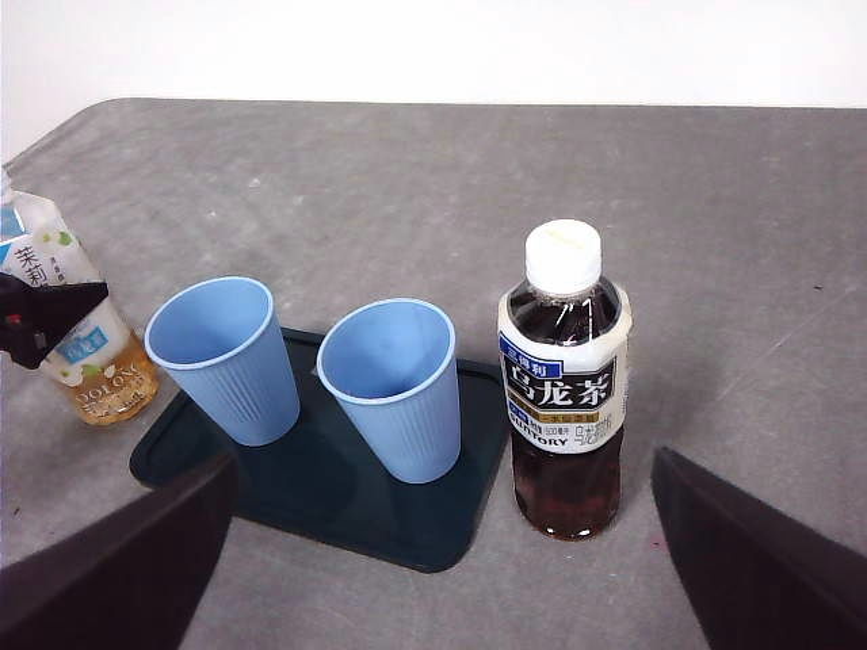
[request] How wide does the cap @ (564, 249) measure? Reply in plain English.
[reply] My estimate is 0.030 meters.
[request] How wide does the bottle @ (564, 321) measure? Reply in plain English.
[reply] My estimate is 0.056 meters.
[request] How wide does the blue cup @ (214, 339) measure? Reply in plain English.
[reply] My estimate is 0.075 meters.
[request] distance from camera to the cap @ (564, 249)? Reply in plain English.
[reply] 0.250 meters or so.
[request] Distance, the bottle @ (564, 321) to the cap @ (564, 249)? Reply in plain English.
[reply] The distance is about 0.031 meters.
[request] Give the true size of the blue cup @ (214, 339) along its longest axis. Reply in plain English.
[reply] It's about 0.120 meters long.
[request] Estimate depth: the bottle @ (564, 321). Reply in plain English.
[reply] Estimated at 0.259 meters.
